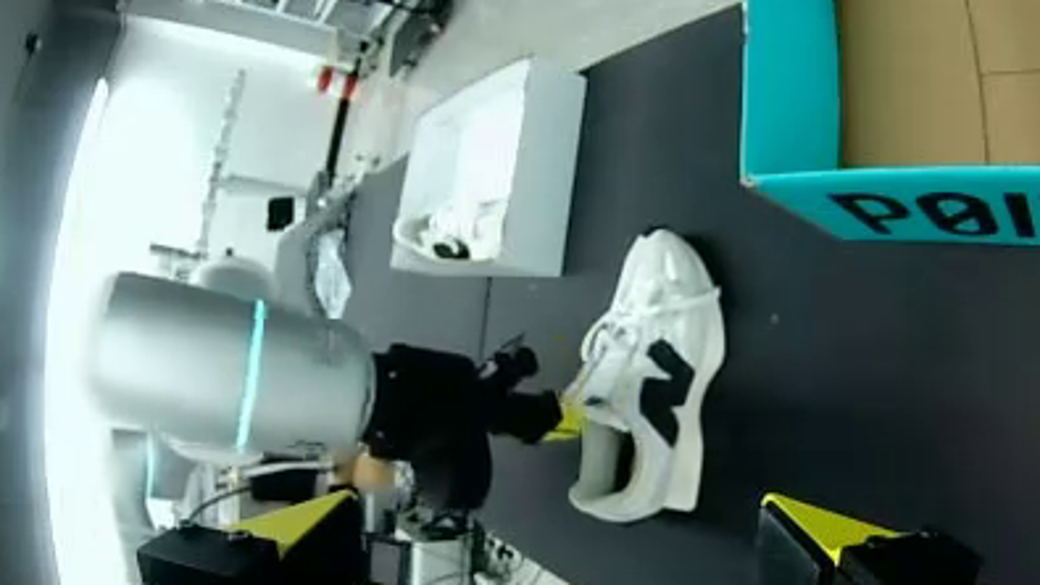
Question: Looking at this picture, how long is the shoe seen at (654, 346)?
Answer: approx. 27.9 centimetres

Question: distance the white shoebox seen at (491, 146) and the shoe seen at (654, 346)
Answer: approx. 54.8 centimetres

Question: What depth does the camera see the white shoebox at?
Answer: approx. 91.0 centimetres

